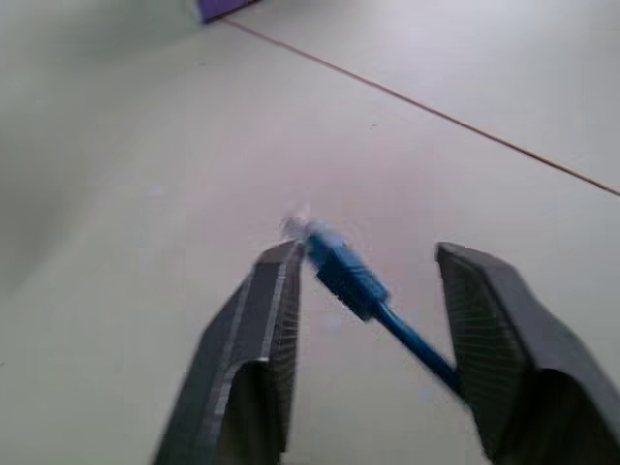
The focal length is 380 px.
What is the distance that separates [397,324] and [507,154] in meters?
0.112

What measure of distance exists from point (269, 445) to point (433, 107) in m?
0.161

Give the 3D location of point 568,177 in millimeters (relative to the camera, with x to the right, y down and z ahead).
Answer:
(107, -22, 153)

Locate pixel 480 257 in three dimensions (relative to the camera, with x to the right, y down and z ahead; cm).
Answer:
(3.9, 0.6, 8.5)

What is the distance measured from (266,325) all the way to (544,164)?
5.80 inches

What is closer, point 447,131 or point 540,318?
point 540,318

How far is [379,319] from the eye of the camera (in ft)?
0.294

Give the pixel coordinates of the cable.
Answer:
(353, 275)

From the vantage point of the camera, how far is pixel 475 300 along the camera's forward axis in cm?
7.5

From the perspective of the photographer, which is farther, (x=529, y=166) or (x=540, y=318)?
(x=529, y=166)

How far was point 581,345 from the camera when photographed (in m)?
0.062

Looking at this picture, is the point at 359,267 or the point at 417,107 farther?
the point at 417,107

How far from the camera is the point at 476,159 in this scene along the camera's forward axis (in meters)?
0.161

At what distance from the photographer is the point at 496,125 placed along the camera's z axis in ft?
0.553

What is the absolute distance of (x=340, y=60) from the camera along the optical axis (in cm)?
20.3

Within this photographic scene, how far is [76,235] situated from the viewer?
15.8cm

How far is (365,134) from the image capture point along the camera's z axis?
6.83 inches

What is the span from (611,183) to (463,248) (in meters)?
0.104
